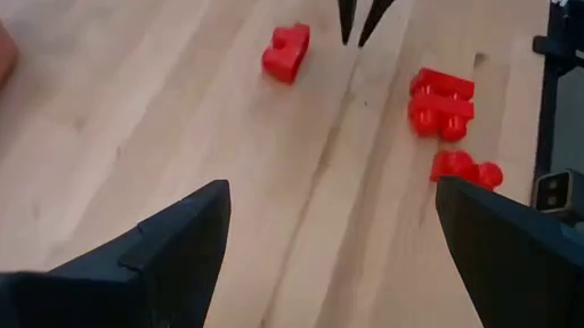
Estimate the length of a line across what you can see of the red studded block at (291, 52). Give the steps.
Real size ≈ 3.9 cm
Endpoints: (272, 44), (303, 57)
Size in the image = sqrt((303 - 272)^2 + (57 - 44)^2) = 34 px
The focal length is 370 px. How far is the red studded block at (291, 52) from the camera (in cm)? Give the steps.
Distance = focal length * real size / size in the image = 370 * 3.9 / 34 = 42.4 cm
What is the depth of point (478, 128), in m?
0.428
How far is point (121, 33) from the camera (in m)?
0.412
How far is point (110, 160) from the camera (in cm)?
35.7
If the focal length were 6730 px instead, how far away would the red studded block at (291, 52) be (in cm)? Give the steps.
Distance = focal length * real size / size in the image = 6730 * 3.9 / 34 = 772.0 cm
